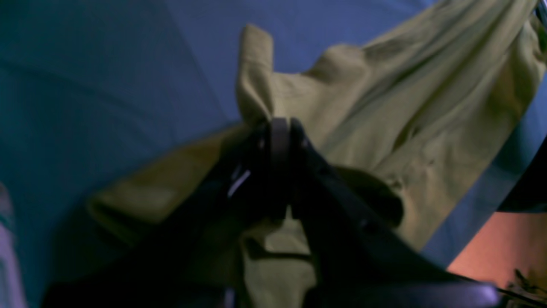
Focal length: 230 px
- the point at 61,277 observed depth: 15 centimeters
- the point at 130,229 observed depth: 16 centimeters
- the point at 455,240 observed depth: 26 centimeters
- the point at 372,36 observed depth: 24 centimeters
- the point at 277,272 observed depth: 18 centimeters
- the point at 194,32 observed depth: 18 centimeters
